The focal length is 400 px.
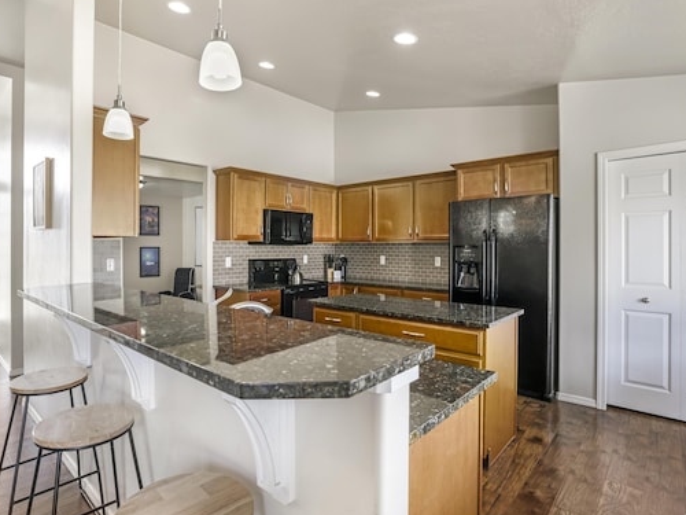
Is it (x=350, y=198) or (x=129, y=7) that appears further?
(x=350, y=198)

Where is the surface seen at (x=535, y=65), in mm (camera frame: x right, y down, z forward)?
(1561, -1571, 3430)

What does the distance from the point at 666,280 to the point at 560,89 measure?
1.82m

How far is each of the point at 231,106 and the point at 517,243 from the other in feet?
11.3

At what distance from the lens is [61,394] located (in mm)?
2510

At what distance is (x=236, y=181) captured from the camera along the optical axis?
14.2 ft

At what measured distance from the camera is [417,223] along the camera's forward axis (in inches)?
196

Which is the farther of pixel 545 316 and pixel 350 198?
pixel 350 198

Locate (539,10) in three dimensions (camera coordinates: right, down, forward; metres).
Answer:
(1.20, -1.52, 2.59)

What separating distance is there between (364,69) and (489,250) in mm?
2142

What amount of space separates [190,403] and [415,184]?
4.13 meters

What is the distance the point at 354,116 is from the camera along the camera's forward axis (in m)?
5.78

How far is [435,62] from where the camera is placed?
3.63 metres

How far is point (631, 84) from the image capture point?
11.3 ft

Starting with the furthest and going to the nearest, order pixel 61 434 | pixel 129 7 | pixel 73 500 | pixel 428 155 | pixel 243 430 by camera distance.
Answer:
pixel 428 155 → pixel 129 7 → pixel 73 500 → pixel 61 434 → pixel 243 430

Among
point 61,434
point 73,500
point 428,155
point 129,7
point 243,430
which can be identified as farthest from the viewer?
point 428,155

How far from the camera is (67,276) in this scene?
2.42 meters

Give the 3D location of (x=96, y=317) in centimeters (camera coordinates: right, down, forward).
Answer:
(-86, 21, 135)

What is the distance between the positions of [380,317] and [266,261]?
2588mm

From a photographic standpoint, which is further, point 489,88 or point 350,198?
point 350,198

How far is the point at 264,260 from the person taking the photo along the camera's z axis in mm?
5022

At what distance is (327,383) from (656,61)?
3638 millimetres

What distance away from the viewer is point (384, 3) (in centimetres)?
272
